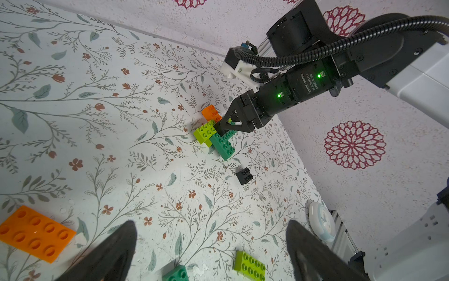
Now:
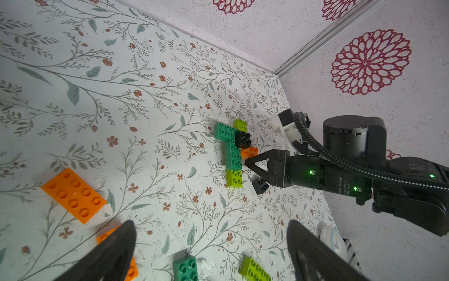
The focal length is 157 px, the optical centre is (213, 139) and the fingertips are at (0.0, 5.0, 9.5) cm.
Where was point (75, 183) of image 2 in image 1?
[33, 221]
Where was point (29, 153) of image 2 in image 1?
out of view
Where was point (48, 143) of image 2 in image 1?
out of view
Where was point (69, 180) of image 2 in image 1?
[25, 219]
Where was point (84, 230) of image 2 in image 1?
[54, 268]
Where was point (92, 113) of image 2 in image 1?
[47, 138]
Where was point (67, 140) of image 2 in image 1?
[19, 174]
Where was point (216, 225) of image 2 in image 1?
[204, 228]
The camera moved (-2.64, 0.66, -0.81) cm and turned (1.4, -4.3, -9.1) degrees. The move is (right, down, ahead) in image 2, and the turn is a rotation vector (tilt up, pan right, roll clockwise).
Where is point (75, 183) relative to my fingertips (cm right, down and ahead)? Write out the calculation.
In image 1: (33, 221)
Lens distortion: small
With the camera's turn undone = (33, 221) rotated by (-1.4, 4.3, 9.1) degrees = (47, 192)
Disparity in x = 47 - 75 = -28 px
Pixels from centre = 47 - 213 = -166 px
Depth = (focal length * move right - pixels from centre * move ahead) / disparity = (157 * (-2.64) - (-166) * (-0.81)) / (-28) = (-414.48 - 134.46) / (-28) = -548.94 / (-28) = 19.6 cm
Right of the camera: about -17.2 cm
Down from the camera: about 5.2 cm
From the fingertips = (right, down, depth) - fingertips = (-17.2, 5.2, 19.6) - (0.0, 5.0, 9.5) = (-17.2, 0.2, 10.1) cm
Would the fingertips close on that exact spot? no
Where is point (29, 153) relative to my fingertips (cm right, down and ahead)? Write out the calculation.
In image 1: out of view, so can't triangulate
Estimated depth: about 20.2 cm
Right of the camera: about -23.8 cm
Down from the camera: about 1.7 cm
From the fingertips = (right, down, depth) - fingertips = (-23.8, 1.7, 20.2) - (0.0, 5.0, 9.5) = (-23.8, -3.3, 10.7) cm
Would the fingertips close on that exact spot? no
